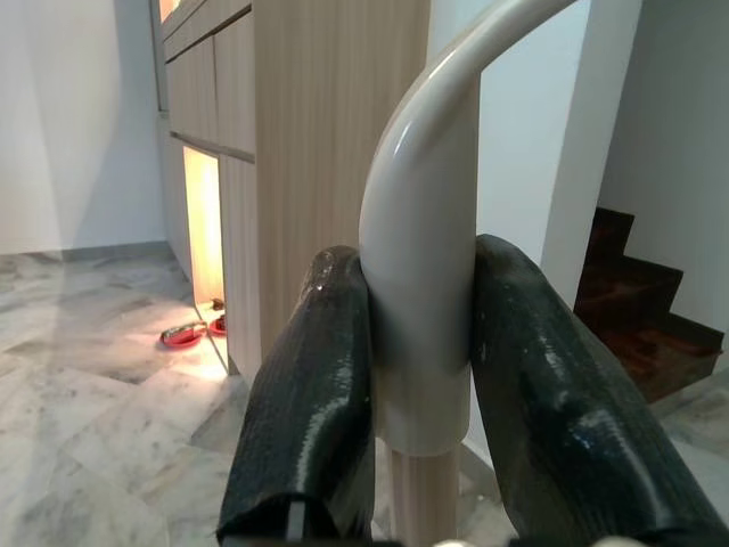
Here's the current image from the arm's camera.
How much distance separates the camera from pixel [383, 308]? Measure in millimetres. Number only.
81
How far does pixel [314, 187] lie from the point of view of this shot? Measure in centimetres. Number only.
104.0
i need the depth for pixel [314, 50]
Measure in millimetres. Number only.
969
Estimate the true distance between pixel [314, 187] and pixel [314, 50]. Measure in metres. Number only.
0.285
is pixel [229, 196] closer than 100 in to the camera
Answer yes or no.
yes
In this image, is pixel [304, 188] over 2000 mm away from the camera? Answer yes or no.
no
